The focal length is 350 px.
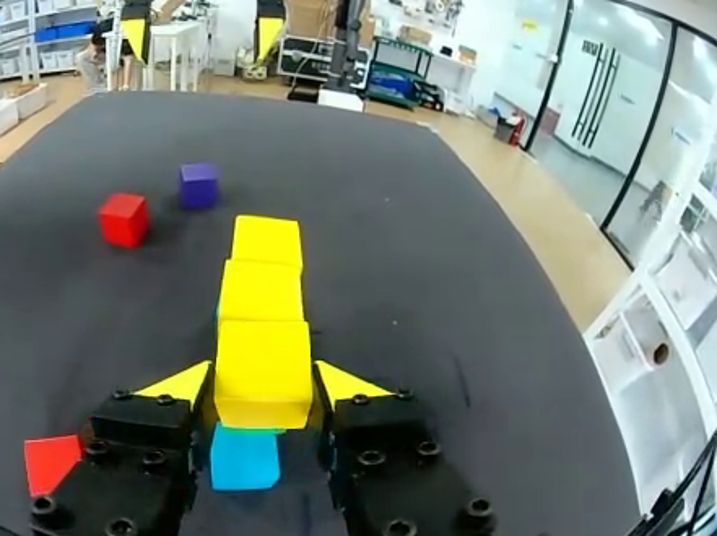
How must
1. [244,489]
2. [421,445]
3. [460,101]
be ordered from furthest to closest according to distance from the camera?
[460,101], [244,489], [421,445]

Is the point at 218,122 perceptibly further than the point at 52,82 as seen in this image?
No

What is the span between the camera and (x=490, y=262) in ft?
1.161

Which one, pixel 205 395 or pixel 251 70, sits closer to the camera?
pixel 205 395

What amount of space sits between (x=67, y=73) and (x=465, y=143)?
4.734m

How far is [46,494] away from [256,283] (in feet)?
0.450

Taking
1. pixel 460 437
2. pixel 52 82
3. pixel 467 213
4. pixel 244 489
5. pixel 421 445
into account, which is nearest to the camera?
pixel 421 445

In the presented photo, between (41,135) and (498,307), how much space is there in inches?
23.91

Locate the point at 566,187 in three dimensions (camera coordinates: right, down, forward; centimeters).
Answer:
(249.6, -84.1, 341.1)

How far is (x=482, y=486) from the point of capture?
0.175 meters

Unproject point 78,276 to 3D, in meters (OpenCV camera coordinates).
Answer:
(-0.199, 0.011, 0.189)

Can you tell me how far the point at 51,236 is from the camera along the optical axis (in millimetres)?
201

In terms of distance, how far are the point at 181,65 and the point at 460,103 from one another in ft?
11.653

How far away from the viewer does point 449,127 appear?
11.733 feet

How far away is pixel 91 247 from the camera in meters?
0.211

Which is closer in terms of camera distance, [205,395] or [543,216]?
[205,395]

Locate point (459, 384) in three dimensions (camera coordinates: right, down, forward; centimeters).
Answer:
(7.5, 8.2, 23.0)

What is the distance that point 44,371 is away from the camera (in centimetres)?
13.3

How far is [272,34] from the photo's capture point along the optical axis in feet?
0.681

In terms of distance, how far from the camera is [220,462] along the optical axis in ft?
0.399

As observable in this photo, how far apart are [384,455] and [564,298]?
213.7 cm

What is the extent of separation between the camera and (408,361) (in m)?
0.232

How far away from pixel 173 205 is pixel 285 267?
8.04 inches
